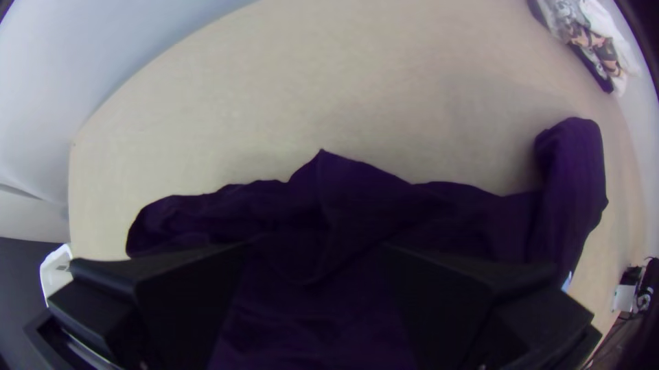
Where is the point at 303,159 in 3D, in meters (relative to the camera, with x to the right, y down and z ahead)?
(-0.008, -0.026, 0.207)

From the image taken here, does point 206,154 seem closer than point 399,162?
No

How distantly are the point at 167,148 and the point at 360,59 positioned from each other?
23.6cm

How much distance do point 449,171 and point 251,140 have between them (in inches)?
7.28

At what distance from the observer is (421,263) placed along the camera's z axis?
7.3 cm

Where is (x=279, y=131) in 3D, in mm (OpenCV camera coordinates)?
(-31, -54, 215)

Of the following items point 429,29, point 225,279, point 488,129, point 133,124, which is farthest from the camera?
point 133,124

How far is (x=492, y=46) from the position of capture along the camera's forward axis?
7.63 inches

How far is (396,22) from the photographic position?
0.714 feet

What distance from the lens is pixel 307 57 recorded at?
22.5cm

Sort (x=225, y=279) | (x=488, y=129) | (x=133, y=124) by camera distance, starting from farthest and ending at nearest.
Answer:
1. (x=133, y=124)
2. (x=488, y=129)
3. (x=225, y=279)

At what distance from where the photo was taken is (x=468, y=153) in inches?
7.22

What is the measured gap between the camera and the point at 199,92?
0.793 feet

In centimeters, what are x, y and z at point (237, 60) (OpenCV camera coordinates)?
(-8.9, -15.3, 24.0)

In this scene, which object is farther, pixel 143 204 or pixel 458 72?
pixel 143 204

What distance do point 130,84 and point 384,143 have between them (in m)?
0.398

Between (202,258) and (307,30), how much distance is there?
267 millimetres

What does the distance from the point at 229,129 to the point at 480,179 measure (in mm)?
249

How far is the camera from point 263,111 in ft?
0.727

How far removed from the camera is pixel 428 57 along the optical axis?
204mm

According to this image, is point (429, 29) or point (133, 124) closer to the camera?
point (429, 29)

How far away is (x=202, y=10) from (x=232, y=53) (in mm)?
130

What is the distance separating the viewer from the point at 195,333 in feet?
0.205
